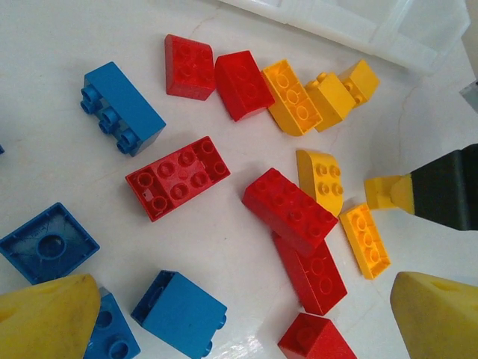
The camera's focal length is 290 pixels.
If this image were displayed normally, would the orange-yellow lego @ (357, 222) show up on the left or right half? Answer in JSON.

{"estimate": "right"}

Gripper's trailing side when heading for the orange-yellow lego @ (357, 222), camera view: right or left? Answer in JSON.

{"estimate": "left"}

